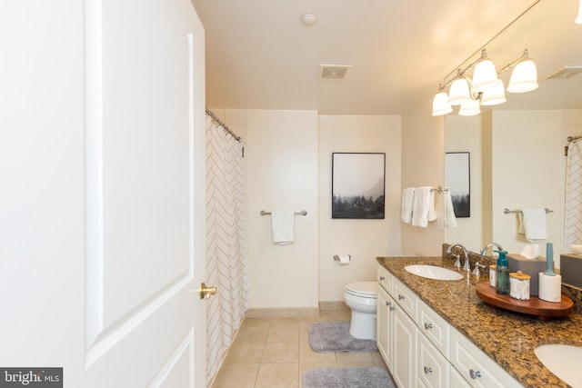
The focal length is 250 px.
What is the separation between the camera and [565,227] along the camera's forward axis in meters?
1.22

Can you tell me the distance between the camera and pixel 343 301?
9.72ft

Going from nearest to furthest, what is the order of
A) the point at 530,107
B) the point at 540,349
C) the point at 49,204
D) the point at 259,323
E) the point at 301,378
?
1. the point at 49,204
2. the point at 540,349
3. the point at 530,107
4. the point at 301,378
5. the point at 259,323

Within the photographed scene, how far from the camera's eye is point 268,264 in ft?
9.33

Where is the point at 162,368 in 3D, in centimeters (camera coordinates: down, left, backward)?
(49, 36, -70)

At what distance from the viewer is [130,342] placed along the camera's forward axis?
57 centimetres

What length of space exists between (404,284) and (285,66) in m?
1.70

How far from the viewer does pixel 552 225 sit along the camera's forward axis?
1.26m

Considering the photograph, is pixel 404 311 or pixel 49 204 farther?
pixel 404 311

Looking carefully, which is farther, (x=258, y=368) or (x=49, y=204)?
(x=258, y=368)

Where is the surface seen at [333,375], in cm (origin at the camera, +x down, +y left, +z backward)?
(135, -31, -186)

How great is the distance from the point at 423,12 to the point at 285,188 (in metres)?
1.93

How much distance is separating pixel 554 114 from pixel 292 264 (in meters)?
2.38

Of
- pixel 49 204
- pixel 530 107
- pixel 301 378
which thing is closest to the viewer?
pixel 49 204

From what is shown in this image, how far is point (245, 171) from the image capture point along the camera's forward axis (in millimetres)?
2824

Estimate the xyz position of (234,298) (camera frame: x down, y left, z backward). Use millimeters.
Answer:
(940, 511, -2262)

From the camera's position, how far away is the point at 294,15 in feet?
4.39

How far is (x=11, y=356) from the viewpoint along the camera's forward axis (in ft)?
1.12

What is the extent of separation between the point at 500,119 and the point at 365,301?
1676 mm

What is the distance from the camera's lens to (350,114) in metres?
2.91

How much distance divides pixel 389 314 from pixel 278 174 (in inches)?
68.0

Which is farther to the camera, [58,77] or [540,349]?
[540,349]

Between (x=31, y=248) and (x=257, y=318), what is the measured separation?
2766mm
